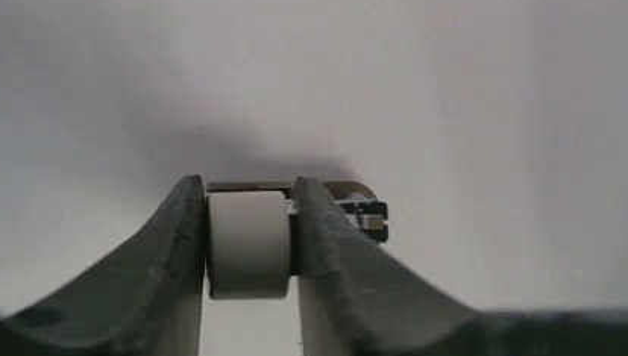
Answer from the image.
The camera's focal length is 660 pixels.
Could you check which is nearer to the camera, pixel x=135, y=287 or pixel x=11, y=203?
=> pixel x=135, y=287
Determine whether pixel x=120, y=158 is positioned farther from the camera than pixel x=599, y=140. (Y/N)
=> N
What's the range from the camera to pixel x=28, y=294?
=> approx. 16.8 cm
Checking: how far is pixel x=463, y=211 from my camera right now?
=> approx. 25.4 cm
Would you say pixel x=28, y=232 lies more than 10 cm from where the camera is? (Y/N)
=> Y
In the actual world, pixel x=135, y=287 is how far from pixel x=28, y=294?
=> approx. 9.9 cm
